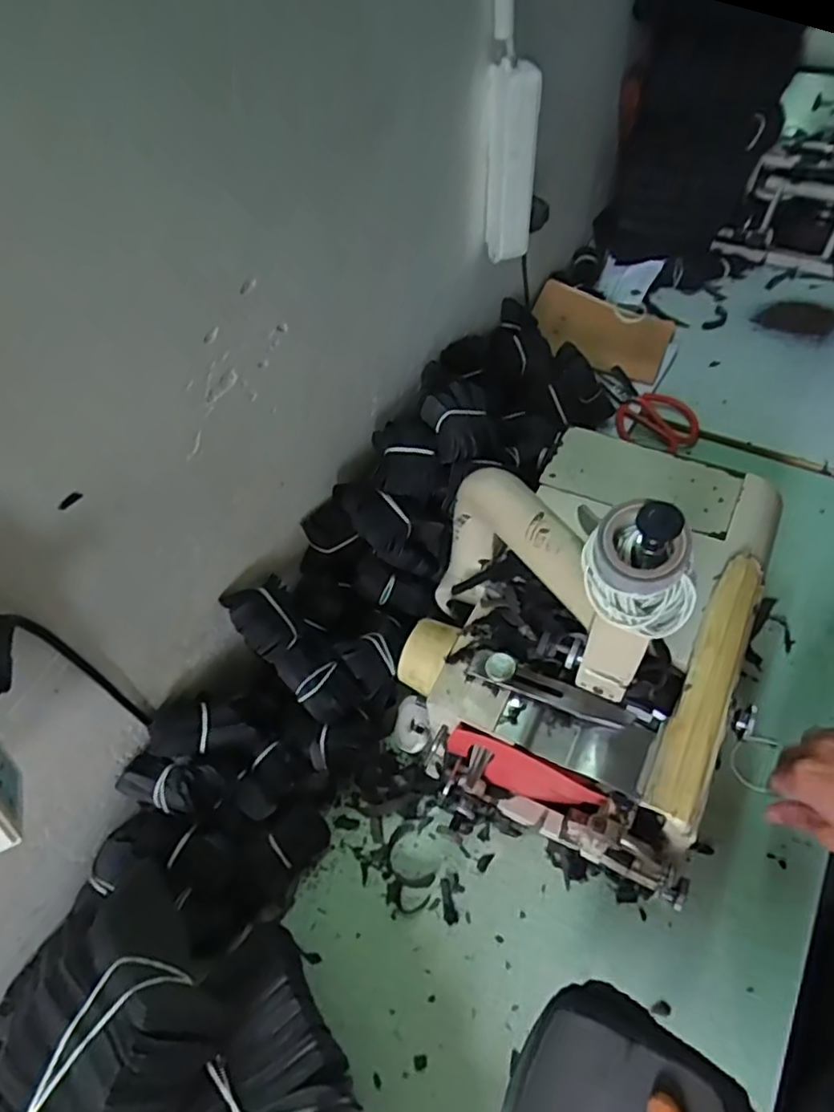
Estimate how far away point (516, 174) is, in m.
0.64
